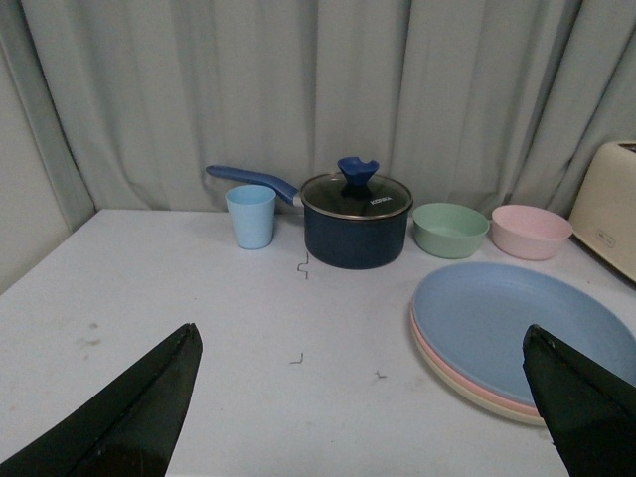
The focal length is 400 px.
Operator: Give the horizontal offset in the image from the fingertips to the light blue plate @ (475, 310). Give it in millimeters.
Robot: right by 188 mm
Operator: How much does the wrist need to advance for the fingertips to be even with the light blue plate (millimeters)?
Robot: around 308 mm
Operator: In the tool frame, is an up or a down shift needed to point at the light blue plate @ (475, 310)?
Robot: down
